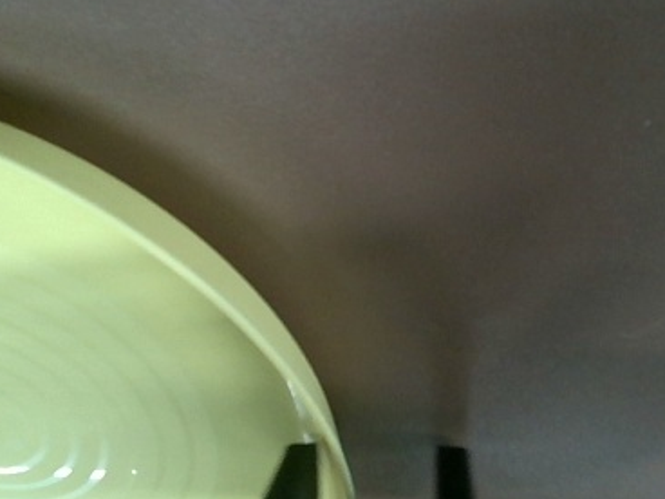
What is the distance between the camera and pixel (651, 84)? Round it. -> 10 cm.
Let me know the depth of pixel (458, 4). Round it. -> 10 cm.
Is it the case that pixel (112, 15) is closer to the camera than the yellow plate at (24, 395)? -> Yes.
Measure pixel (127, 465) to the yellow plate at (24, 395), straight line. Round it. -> 3 cm.
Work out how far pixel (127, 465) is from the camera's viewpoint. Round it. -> 17 cm.
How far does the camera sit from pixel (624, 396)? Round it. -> 14 cm.
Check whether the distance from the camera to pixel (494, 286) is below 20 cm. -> Yes.
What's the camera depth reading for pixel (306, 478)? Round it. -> 15 cm.
